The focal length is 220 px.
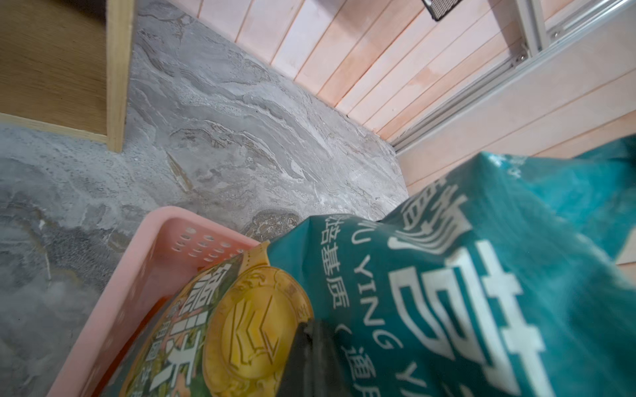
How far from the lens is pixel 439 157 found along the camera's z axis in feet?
2.163

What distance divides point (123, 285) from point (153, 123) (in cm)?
19.3

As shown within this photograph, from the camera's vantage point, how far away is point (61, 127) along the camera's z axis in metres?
0.188

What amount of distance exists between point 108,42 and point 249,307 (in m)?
0.172

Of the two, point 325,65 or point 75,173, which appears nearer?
point 75,173

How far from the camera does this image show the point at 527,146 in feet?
1.703

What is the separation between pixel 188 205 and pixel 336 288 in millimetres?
219

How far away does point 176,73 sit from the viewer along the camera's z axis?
0.296 meters

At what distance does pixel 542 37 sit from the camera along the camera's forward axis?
474 millimetres

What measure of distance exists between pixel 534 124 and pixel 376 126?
361 mm

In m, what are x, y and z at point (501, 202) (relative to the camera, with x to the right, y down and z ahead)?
(0.053, 0.000, 0.062)

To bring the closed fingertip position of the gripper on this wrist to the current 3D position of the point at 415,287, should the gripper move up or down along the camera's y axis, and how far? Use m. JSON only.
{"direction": "up", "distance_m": 0.027}

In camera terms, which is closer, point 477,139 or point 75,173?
point 75,173

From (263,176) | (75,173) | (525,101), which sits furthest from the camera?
(525,101)

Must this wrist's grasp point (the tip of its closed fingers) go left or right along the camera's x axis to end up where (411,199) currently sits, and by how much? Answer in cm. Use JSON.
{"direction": "right", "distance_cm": 4.0}

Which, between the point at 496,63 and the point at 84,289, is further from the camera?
the point at 496,63

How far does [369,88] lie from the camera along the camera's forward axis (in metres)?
0.555

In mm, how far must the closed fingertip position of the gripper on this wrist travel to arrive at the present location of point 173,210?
127

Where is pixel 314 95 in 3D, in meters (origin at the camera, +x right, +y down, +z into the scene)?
(0.005, -0.231, 0.509)

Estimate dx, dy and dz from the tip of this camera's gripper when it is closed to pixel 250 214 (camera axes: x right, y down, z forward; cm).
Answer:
(-8.1, -3.6, 19.7)

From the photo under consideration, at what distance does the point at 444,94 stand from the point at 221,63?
56.6cm

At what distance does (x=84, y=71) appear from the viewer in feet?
0.701

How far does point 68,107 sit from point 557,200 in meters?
0.322

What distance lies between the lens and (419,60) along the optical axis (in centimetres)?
51.0

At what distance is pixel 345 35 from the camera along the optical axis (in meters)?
0.440

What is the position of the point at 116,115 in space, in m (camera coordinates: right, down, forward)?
(-0.162, -0.068, 0.184)

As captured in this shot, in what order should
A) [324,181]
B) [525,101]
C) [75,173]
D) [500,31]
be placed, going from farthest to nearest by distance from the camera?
[525,101] → [500,31] → [324,181] → [75,173]
